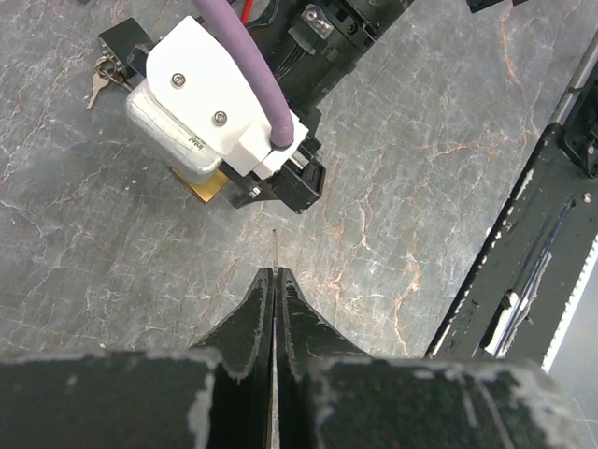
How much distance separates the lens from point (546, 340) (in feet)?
1.395

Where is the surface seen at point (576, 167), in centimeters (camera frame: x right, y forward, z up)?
(32.2, 48.2, 6.6)

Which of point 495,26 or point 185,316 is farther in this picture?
point 495,26

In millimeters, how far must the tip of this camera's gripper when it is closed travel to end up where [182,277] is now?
177

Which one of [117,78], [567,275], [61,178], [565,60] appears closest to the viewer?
[61,178]

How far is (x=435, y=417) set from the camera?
31mm

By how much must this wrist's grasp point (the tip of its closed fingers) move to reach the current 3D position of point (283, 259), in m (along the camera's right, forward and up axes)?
(-0.004, 0.188, -0.010)

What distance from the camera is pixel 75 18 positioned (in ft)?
0.995

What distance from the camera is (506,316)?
41.3 cm

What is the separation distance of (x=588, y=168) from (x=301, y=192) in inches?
16.72

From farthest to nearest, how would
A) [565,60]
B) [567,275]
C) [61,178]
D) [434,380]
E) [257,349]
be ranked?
1. [565,60]
2. [567,275]
3. [61,178]
4. [257,349]
5. [434,380]

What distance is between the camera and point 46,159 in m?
0.282

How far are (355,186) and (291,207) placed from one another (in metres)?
0.160

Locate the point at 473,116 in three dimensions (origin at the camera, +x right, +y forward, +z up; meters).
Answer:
(0.184, 0.437, 0.115)

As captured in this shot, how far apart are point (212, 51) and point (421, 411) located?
0.150 m

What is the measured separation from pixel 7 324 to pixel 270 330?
258 millimetres

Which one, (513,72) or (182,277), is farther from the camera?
(513,72)

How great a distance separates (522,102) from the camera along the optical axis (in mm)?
468

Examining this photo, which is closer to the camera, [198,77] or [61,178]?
[198,77]

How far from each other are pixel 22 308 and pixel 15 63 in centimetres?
17.7

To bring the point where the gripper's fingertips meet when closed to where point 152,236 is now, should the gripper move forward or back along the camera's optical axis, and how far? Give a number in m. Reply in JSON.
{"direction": "forward", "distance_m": 0.153}

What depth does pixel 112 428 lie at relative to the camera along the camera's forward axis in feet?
0.096

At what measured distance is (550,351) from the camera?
0.426 metres

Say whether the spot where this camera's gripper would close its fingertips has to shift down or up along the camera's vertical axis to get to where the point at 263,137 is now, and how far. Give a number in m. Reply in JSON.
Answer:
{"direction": "up", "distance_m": 0.053}

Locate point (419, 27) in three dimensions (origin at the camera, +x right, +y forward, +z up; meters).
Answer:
(0.125, 0.428, 0.206)

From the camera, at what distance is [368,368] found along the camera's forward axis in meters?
0.033

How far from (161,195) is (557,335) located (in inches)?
16.55
